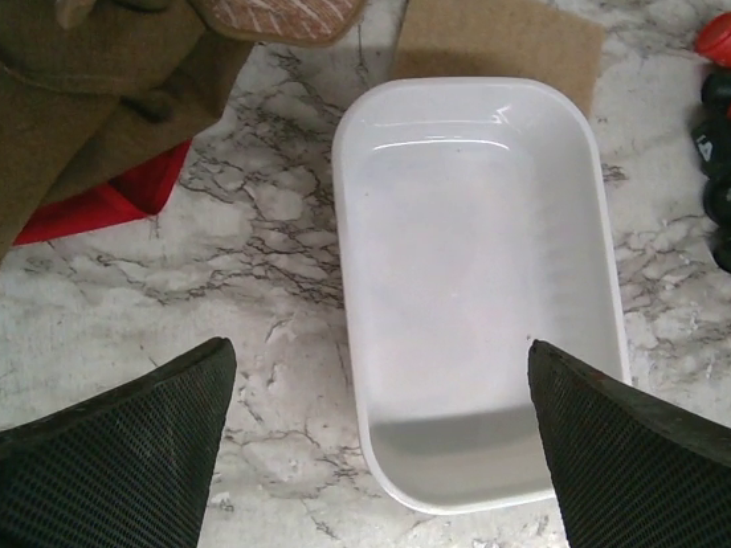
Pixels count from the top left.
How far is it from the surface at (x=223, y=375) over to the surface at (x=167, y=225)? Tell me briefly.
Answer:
Between the surface at (x=223, y=375) and the surface at (x=167, y=225), the distance is 0.219 metres.
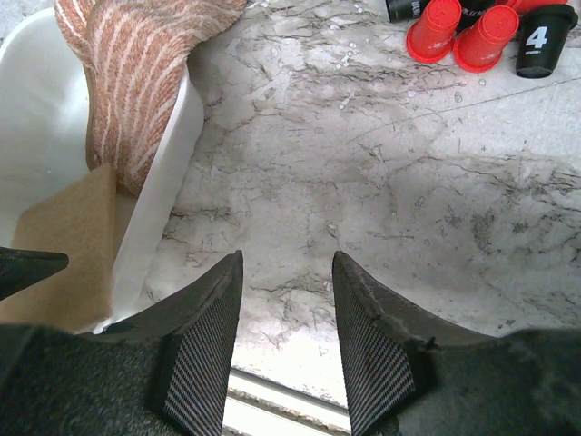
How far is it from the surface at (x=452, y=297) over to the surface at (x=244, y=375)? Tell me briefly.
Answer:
Between the surface at (x=452, y=297) and the surface at (x=244, y=375), the distance is 0.175 metres.
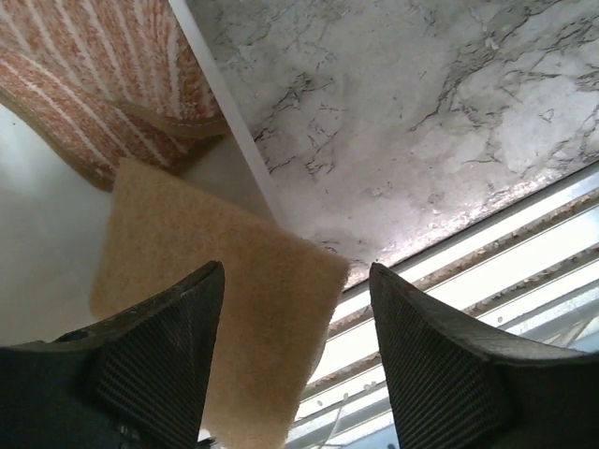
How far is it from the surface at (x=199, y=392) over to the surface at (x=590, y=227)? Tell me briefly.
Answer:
Between the surface at (x=199, y=392) and the surface at (x=590, y=227), the distance is 0.221 metres.
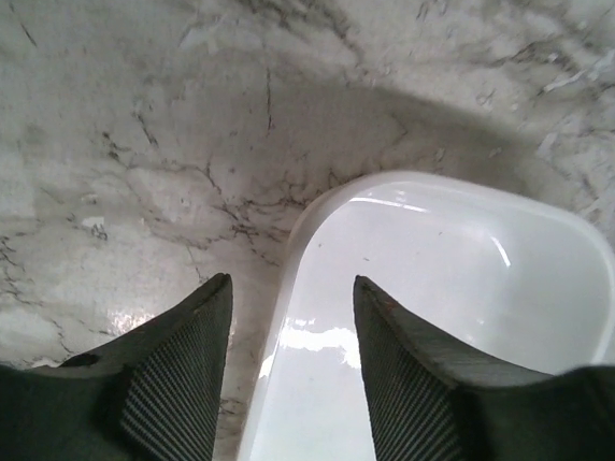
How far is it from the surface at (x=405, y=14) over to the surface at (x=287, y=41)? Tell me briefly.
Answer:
Between the surface at (x=405, y=14) and the surface at (x=287, y=41), the distance is 0.063 metres.
